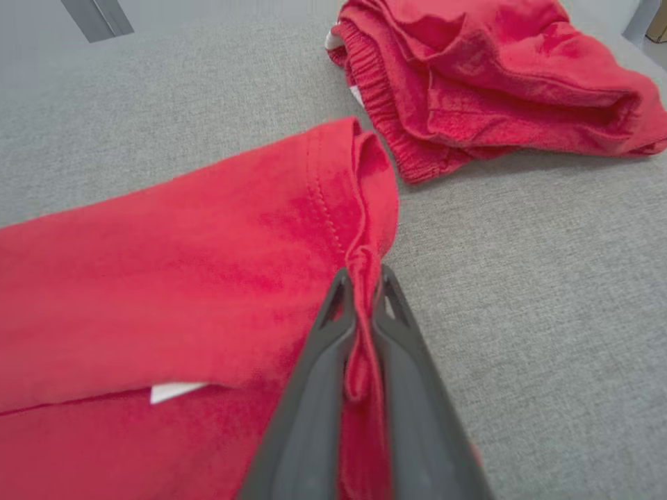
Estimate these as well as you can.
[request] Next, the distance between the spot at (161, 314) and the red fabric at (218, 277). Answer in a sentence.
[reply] A straight line from the spot at (161, 314) to the red fabric at (218, 277) would be 2.4cm long.
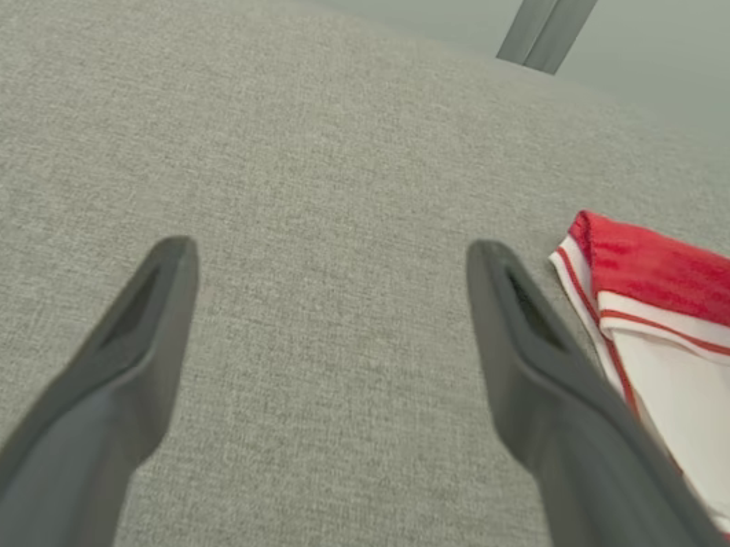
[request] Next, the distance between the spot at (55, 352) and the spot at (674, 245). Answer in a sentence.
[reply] A straight line from the spot at (55, 352) to the spot at (674, 245) would be 24.5cm long.
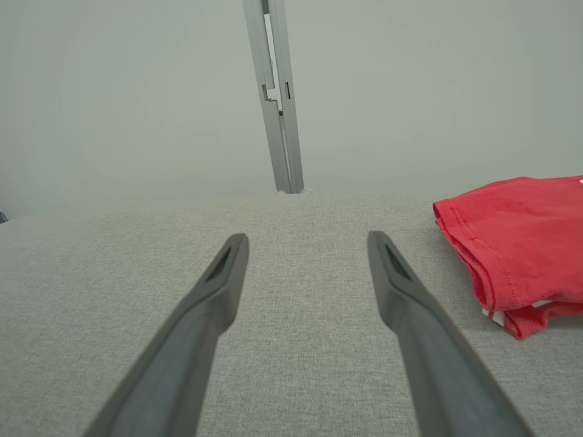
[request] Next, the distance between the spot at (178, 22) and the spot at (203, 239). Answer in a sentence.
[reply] A straight line from the spot at (178, 22) to the spot at (203, 239) would be 51.7cm long.
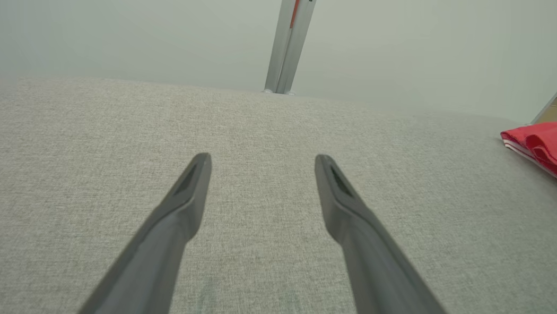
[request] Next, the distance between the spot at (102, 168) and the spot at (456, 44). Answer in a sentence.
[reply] A straight line from the spot at (102, 168) to the spot at (456, 44) would be 89.1cm long.
